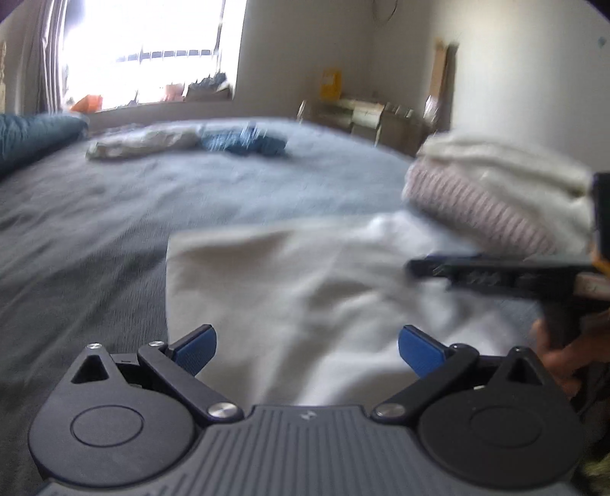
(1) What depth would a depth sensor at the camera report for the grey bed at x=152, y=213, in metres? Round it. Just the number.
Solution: 0.35
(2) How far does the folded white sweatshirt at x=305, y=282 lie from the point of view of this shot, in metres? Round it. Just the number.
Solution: 0.21
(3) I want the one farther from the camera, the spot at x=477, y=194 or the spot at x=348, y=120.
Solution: spot at x=348, y=120
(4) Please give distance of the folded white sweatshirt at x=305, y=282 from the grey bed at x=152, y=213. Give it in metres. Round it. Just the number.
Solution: 0.27
